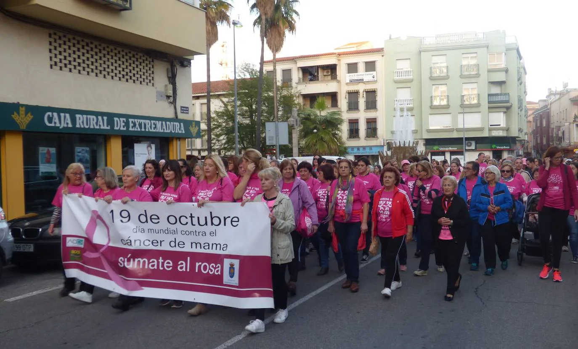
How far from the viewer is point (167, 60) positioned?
1711 cm

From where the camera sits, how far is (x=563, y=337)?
5.17m

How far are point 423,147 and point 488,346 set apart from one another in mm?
47832

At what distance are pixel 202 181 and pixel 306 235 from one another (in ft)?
5.11

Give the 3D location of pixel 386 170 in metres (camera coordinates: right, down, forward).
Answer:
(1.34, -0.05, 6.97)

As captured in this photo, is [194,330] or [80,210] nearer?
[194,330]

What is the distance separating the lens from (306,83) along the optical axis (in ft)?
170

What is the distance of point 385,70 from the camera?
168ft

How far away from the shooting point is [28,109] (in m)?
12.2

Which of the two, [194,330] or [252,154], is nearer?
[194,330]

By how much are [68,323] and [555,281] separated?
22.0 feet

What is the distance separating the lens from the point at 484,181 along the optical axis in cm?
840

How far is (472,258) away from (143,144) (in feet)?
37.1

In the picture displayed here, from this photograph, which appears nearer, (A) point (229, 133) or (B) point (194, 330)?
(B) point (194, 330)

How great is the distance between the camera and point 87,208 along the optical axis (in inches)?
262

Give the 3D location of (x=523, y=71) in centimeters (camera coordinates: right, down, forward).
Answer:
(3085, -1351, 6675)

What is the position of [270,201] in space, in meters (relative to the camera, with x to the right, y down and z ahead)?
(-0.21, 0.30, 5.77)

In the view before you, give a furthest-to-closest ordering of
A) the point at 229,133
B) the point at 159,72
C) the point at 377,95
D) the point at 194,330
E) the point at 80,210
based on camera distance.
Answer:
1. the point at 377,95
2. the point at 229,133
3. the point at 159,72
4. the point at 80,210
5. the point at 194,330

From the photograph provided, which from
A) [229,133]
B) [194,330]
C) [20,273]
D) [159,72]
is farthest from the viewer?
[229,133]

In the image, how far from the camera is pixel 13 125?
1186 cm

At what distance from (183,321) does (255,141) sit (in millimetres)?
30159

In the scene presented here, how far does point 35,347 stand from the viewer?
5.08 m

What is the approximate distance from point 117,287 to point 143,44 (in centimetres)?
1099
